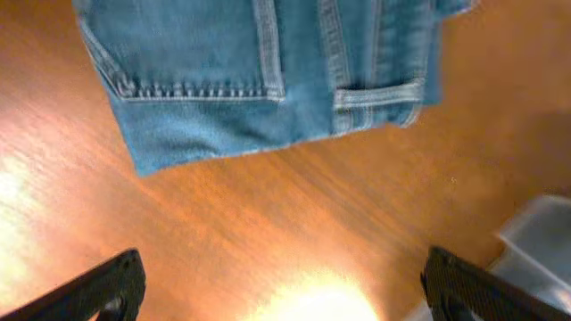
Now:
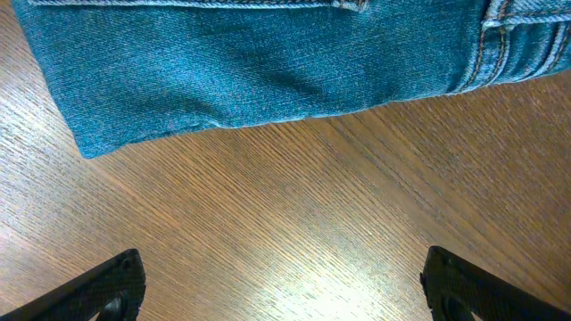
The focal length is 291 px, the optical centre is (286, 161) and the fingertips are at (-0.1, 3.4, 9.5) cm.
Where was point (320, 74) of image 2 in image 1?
[264, 129]
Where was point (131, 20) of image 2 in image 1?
[172, 107]
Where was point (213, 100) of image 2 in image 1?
[211, 143]
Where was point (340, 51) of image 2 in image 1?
[273, 118]
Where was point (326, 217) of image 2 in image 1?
[279, 210]
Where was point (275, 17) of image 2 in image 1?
[241, 103]
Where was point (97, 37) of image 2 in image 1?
[154, 114]
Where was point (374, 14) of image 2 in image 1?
[287, 102]
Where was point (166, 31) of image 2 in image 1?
[188, 111]
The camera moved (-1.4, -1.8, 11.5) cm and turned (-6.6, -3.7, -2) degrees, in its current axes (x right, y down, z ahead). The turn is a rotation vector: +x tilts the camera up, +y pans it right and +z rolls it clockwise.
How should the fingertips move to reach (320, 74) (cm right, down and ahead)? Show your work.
Same point in image 1: (264, 129)
Lens distortion: small
Without the rotation = (264, 129) rotated by (6.6, 3.7, 2) degrees = (284, 94)
Shift in x = 284 − 320 = -36 px
Pixels from centre = 284 − 286 = -2 px
Depth = (focal length × move right − pixels from centre × move ahead) / shift = (291 × (-1.4) − (-2) × 11.5) / (-36) = (-407.4 − (-23)) / (-36) = -384.4 / (-36) = 10.7 cm
Right of the camera = (x − centre x) × depth / focal length = (320 − 286) × 10.7 / 291 = 1.3 cm
Down from the camera = (y − centre y) × depth / focal length = (74 − 161) × 10.7 / 291 = -3.2 cm
Offset = (right, down, depth) − fingertips = (1.3, -3.2, 10.7) − (-0.1, 3.4, 9.5) = (1.4, -6.6, 1.2) cm
Between the fingers? no
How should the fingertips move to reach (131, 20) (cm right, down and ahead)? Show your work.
Same point in image 1: (172, 107)
Lens distortion: small
Without the rotation = (172, 107) rotated by (6.6, 3.7, 2) degrees = (193, 69)
Shift in x = 193 − 131 = 62 px
Pixels from centre = 193 − 286 = -93 px
Depth = (focal length × move right − pixels from centre × move ahead) / shift = (291 × (-1.4) − (-93) × 11.5) / 62 = (-407.4 − (-1069.5)) / 62 = 662.1 / 62 = 10.7 cm
Right of the camera = (x − centre x) × depth / focal length = (131 − 286) × 10.7 / 291 = -5.7 cm
Down from the camera = (y − centre y) × depth / focal length = (20 − 161) × 10.7 / 291 = -5.2 cm
Offset = (right, down, depth) − fingertips = (-5.7, -5.2, 10.7) − (-0.1, 3.4, 9.5) = (-5.6, -8.6, 1.2) cm
Between the fingers? no
